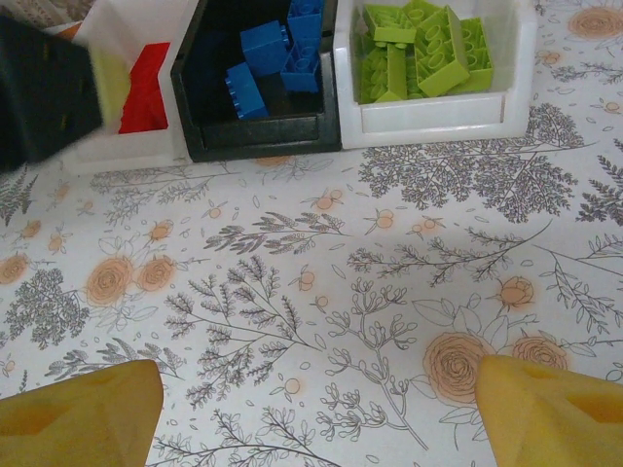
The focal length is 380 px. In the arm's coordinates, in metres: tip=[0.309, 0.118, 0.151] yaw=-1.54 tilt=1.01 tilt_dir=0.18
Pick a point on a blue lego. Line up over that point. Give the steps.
Blue lego: at (265, 43)
Spot straight below the gripper: (378, 424)
Offset right in the picture ≈ -0.064 m
Offset up in the picture ≈ 0.308 m
Picture right, in the arm's axes = (cos(yaw), sin(yaw)) = (cos(-1.54), sin(-1.54)) = (0.031, -1.000)
Picture up, in the arm's axes = (-sin(yaw), cos(yaw)) = (1.000, 0.031)
Move = offset right · picture right + offset up · picture up = -0.064 · (0.031, -1.000) + 0.308 · (1.000, 0.031) = (0.306, 0.074) m
Target = tip + move = (0.309, 0.118) + (0.306, 0.074) = (0.615, 0.192) m
Distance to move = √(0.306² + 0.074²) = 0.315 m
Already lined up (within 0.02 m)? 0.315 ≥ 0.02, so no
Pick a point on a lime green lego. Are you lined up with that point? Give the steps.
Lime green lego: at (384, 68)
Spot straight below the gripper: (378, 424)
Offset right in the picture ≈ 0.035 m
Offset up in the picture ≈ 0.242 m
Picture right, in the arm's axes = (cos(yaw), sin(yaw)) = (cos(-1.54), sin(-1.54)) = (0.031, -1.000)
Picture up, in the arm's axes = (-sin(yaw), cos(yaw)) = (1.000, 0.031)
Move = offset right · picture right + offset up · picture up = 0.035 · (0.031, -1.000) + 0.242 · (1.000, 0.031) = (0.243, -0.027) m
Target = tip + move = (0.309, 0.118) + (0.243, -0.027) = (0.552, 0.091) m
Distance to move = √(0.243² + (-0.027)²) = 0.244 m
Lined up (within 0.02 m)? 0.244 ≥ 0.02, so no
